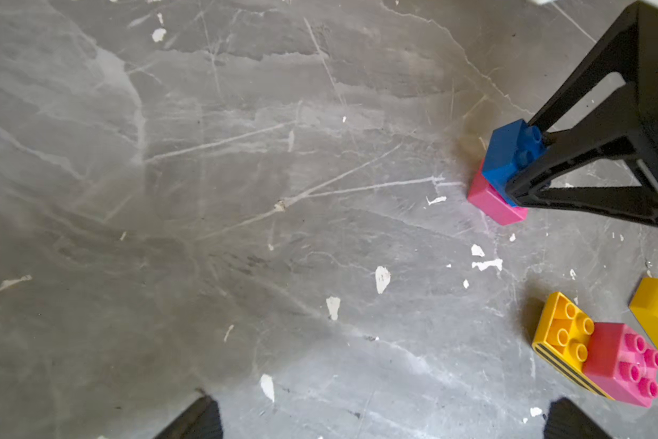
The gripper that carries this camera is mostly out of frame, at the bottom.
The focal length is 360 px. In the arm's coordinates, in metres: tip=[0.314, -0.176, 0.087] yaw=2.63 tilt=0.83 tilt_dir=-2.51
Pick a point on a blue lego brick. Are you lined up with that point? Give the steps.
Blue lego brick: pixel (518, 145)
Where the gripper would land, going straight down: (307, 377)
Offset right in the image ~ 0.094 m
Offset up in the image ~ 0.107 m
Image right, in the arm's axes = (cos(yaw), sin(yaw)) = (cos(2.63), sin(2.63)) = (-0.872, 0.490)
Image up, in the arm's axes = (-sin(yaw), cos(yaw)) = (-0.490, -0.872)
Move = offset right * image right + offset up * image up = 0.094 * (-0.872, 0.490) + 0.107 * (-0.490, -0.872) = (-0.134, -0.047) m
New position = tip + move = (0.314, -0.176) + (-0.134, -0.047) = (0.180, -0.223) m
Length of the move = sqrt((-0.134)**2 + (-0.047)**2) = 0.142 m
Lined up (within 0.02 m)? 0.142 >= 0.02, so no
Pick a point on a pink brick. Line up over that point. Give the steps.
Pink brick: pixel (624, 364)
Where the gripper would land, going straight down: (307, 377)
Offset right in the image ~ 0.163 m
Offset up in the image ~ 0.002 m
Image right, in the arm's axes = (cos(yaw), sin(yaw)) = (cos(2.63), sin(2.63)) = (-0.872, 0.490)
Image up, in the arm's axes = (-sin(yaw), cos(yaw)) = (-0.490, -0.872)
Move = offset right * image right + offset up * image up = 0.163 * (-0.872, 0.490) + 0.002 * (-0.490, -0.872) = (-0.143, 0.078) m
New position = tip + move = (0.314, -0.176) + (-0.143, 0.078) = (0.171, -0.098) m
Length of the move = sqrt((-0.143)**2 + 0.078**2) = 0.163 m
Already lined up (within 0.02 m)? 0.163 >= 0.02, so no
